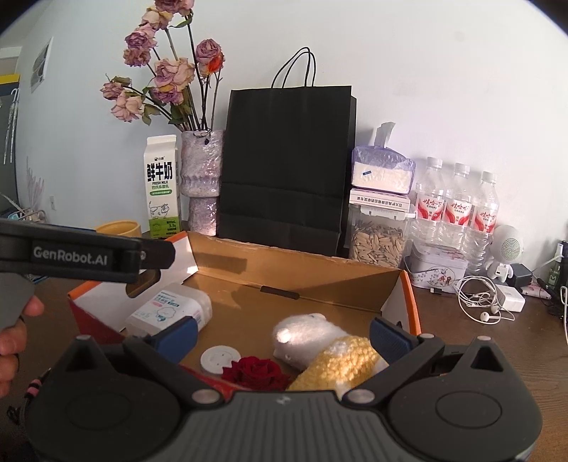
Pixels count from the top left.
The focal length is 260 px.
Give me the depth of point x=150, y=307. ~10 in
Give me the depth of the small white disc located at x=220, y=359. ~9 in
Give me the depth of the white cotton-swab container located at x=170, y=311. ~10 in
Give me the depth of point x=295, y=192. ~19 in
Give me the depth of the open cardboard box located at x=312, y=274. ~14 in
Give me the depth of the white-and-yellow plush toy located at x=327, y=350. ~8 in
